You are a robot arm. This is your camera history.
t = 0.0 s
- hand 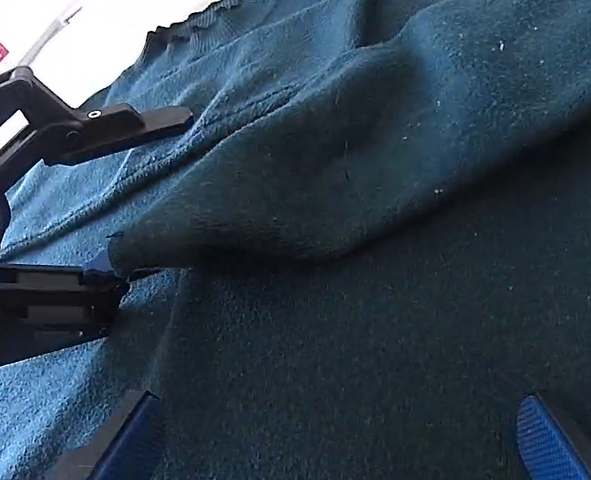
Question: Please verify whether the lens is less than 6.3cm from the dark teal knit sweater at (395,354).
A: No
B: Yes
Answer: A

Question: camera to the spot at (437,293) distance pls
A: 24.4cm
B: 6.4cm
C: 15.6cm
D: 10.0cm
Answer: C

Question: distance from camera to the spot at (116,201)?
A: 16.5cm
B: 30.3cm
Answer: B

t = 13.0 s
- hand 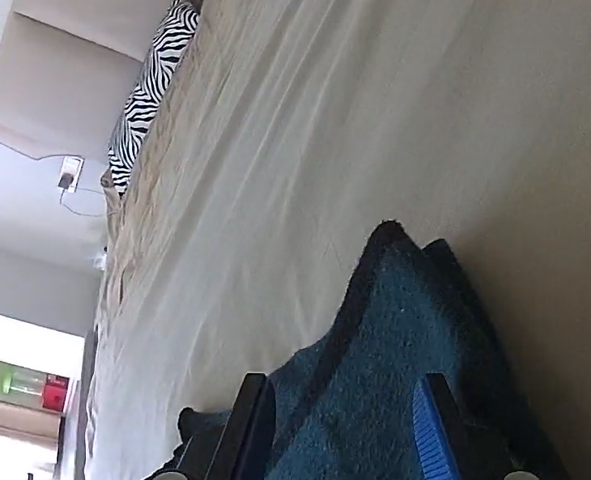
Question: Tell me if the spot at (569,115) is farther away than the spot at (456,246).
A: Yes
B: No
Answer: B

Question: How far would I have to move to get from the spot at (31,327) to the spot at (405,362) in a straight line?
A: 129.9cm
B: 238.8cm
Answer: B

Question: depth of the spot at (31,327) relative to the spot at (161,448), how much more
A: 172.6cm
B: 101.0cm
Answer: A

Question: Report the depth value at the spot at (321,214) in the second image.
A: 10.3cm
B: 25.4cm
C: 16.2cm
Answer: B

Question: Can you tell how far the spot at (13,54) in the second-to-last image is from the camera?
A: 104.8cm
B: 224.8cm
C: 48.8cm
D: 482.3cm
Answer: B

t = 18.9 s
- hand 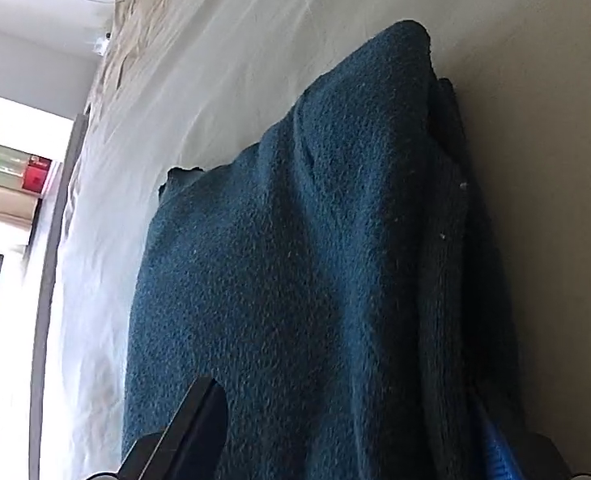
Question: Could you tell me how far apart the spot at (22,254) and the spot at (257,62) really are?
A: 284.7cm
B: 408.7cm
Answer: A

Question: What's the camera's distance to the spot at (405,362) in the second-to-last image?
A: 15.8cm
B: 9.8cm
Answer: A

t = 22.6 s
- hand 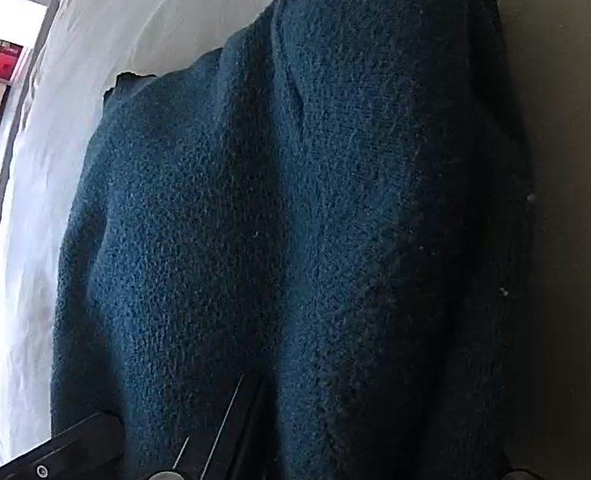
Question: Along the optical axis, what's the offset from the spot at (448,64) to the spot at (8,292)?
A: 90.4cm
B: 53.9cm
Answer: B

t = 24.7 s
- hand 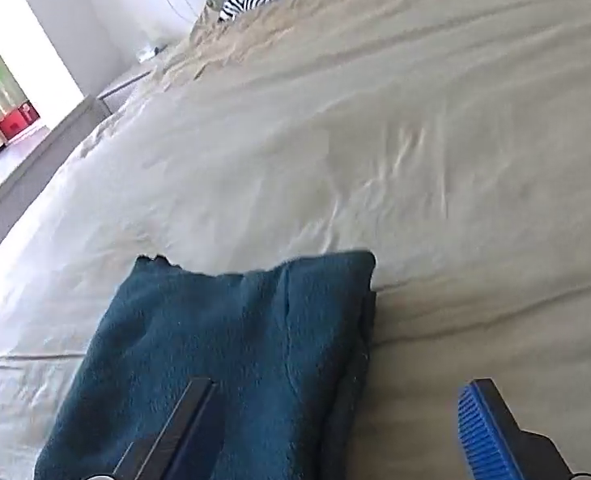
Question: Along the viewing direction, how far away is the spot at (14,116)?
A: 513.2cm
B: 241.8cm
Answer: B

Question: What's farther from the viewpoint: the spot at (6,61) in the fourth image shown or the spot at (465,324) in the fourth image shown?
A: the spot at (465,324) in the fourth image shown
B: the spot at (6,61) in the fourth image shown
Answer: B

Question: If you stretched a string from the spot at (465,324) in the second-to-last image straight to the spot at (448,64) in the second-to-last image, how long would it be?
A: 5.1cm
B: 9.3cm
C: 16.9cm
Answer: A

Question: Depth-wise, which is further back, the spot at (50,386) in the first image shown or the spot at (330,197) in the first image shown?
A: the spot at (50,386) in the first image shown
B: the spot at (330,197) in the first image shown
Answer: A

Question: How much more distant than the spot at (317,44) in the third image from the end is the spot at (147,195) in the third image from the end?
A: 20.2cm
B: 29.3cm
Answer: A

